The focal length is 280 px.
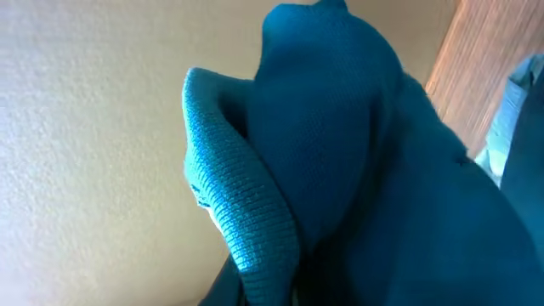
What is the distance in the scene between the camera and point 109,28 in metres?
0.213

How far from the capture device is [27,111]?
222mm

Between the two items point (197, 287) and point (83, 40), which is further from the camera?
point (197, 287)

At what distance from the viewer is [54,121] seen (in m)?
0.234

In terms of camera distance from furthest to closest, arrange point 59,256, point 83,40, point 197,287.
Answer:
point 197,287 > point 59,256 > point 83,40

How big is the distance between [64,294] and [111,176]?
196mm

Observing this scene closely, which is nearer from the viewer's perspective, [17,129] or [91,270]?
[17,129]

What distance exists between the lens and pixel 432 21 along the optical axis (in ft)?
1.147

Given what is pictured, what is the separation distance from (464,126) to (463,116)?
0.042 ft

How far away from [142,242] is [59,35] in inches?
10.05

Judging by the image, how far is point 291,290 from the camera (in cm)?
6.5

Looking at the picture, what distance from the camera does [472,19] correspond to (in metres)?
0.336

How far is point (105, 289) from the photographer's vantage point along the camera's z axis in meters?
0.378

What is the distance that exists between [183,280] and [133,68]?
34.6cm

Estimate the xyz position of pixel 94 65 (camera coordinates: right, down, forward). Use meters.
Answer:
(-0.145, -0.072, 0.223)

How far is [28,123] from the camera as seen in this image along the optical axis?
227 mm

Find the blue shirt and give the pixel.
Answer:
[341,153]

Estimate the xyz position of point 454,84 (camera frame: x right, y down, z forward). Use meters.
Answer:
(0.247, -0.094, 0.371)
